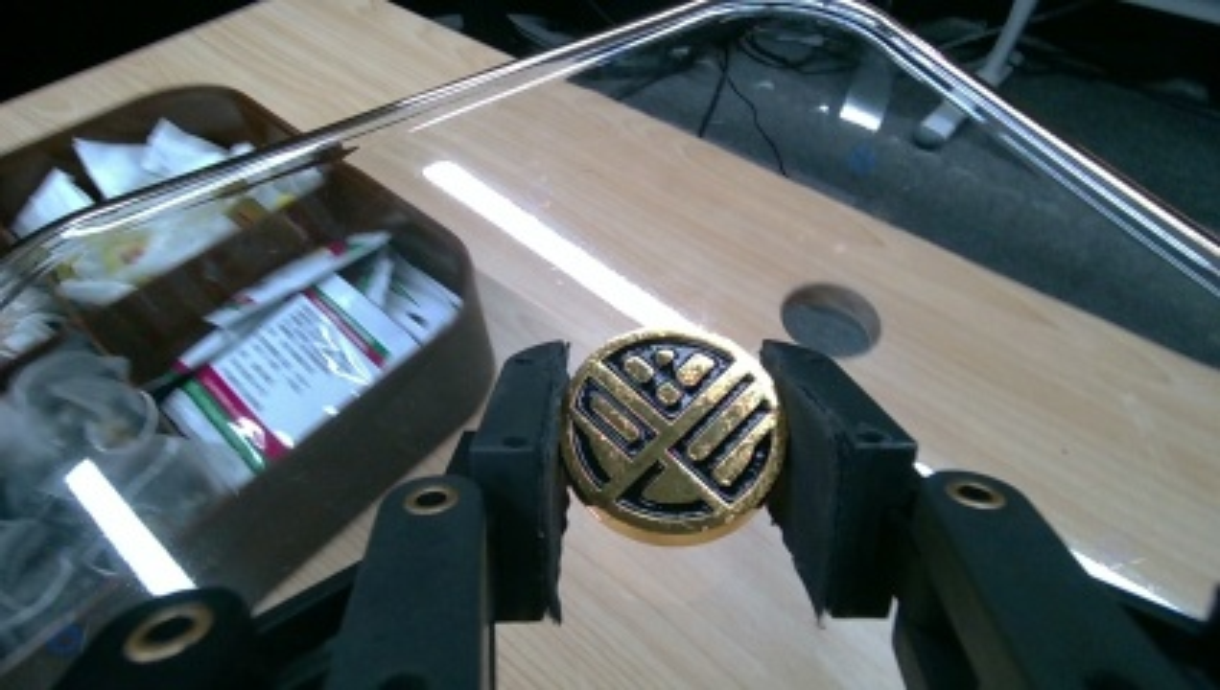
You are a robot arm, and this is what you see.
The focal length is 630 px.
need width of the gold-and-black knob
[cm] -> Somewhere near 3 cm.
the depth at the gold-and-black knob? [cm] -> Around 8 cm.
